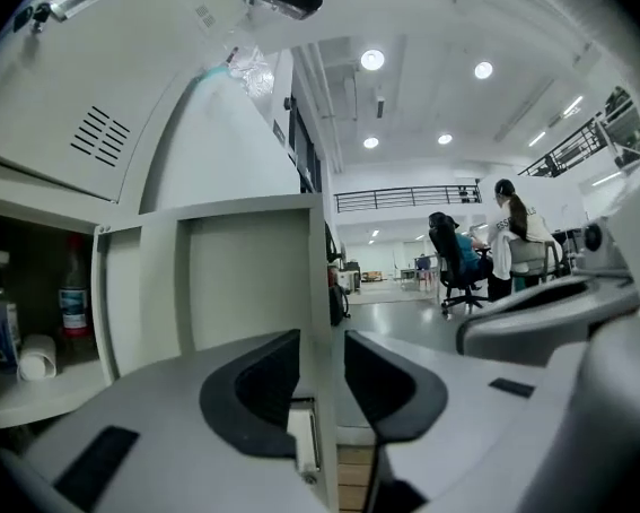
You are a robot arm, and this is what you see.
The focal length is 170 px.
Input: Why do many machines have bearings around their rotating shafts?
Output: Bearings support the shaft and reduce friction so that it turns smoothly with less wear.
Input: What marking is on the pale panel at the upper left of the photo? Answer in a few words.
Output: rows of short, dark, slanted slots
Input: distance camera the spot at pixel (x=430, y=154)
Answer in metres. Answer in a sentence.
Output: The spot at pixel (x=430, y=154) lies at roughly 5.11 m from the camera.
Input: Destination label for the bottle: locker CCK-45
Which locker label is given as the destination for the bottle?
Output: The bottle should go to locker CCK-45.
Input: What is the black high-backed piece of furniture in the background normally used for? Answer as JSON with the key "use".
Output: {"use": "sitting"}
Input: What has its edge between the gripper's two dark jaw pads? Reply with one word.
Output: Door
